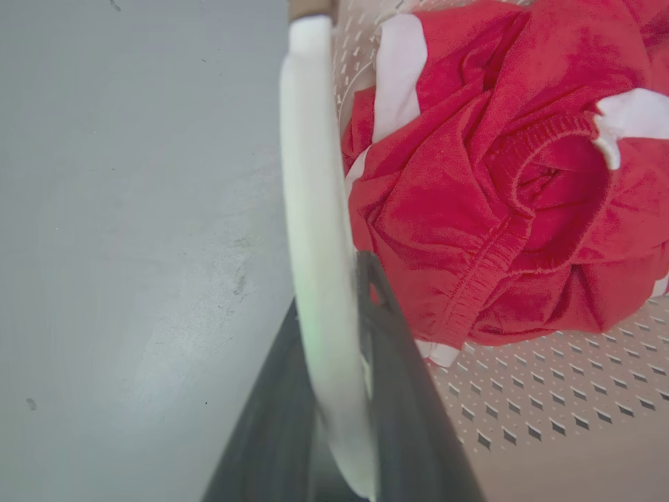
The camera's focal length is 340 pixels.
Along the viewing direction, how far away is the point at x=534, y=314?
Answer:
~21.1 centimetres
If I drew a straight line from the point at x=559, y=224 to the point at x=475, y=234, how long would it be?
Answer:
~6.1 centimetres
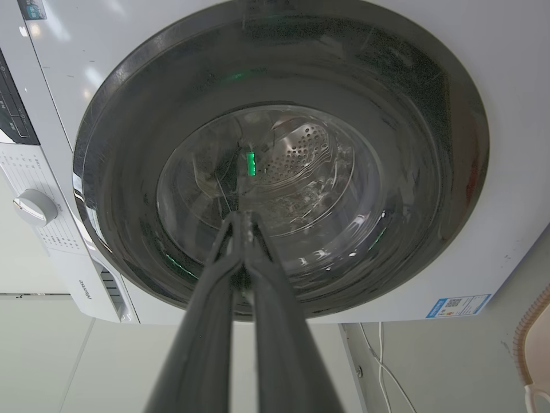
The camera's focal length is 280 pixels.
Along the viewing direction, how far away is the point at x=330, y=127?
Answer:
~36.3 centimetres
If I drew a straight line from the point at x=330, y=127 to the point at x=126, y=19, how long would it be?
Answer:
~24.9 centimetres
